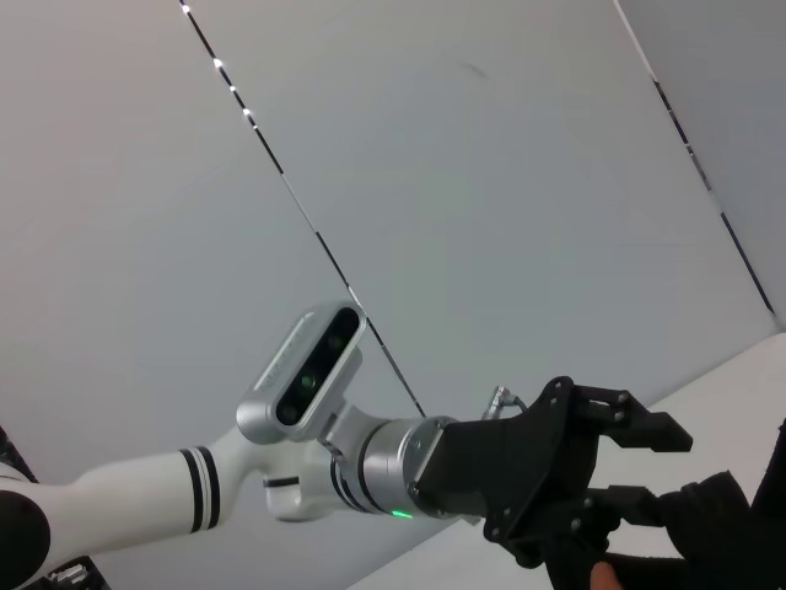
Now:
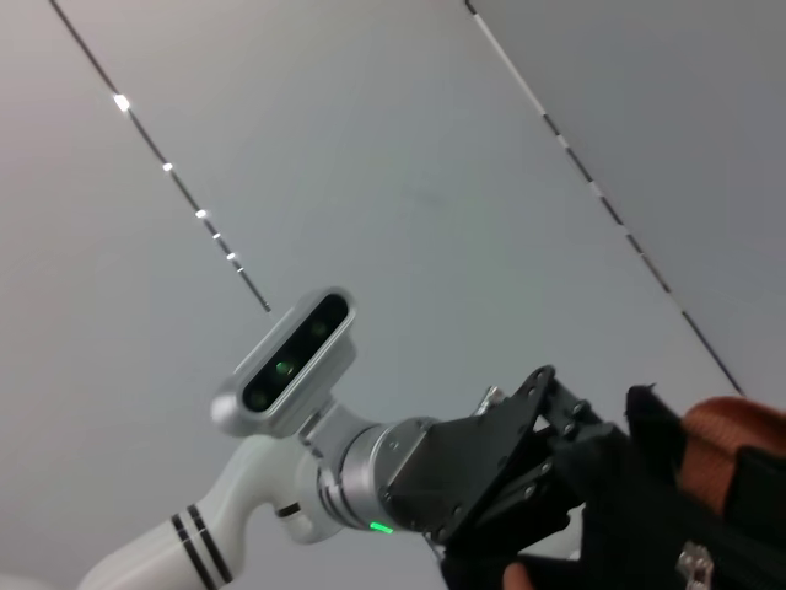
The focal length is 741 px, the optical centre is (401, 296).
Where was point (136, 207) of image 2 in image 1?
[150, 47]
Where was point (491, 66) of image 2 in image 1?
out of view
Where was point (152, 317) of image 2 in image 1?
[162, 171]
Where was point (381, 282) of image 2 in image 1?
[406, 157]
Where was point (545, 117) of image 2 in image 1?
out of view
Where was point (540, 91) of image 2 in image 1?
out of view
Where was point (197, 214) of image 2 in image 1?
[214, 62]
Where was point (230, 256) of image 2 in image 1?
[247, 112]
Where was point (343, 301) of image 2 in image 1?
moved
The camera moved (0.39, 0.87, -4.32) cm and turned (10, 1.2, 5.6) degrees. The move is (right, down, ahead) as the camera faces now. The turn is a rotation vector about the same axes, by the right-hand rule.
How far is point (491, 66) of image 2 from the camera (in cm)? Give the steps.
Same point in image 1: out of view, so can't triangulate
Depth by eye ≈ 90.5 cm
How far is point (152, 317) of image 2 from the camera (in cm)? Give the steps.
Same point in image 1: (162, 171)
Lens distortion: small
Corrected for the turn = (162, 171) rotated by (-10, -1.2, -5.6) degrees = (143, 325)
Shift in x = 143 - 152 = -9 px, too small to triangulate
Depth by eye ≈ 83.7 cm
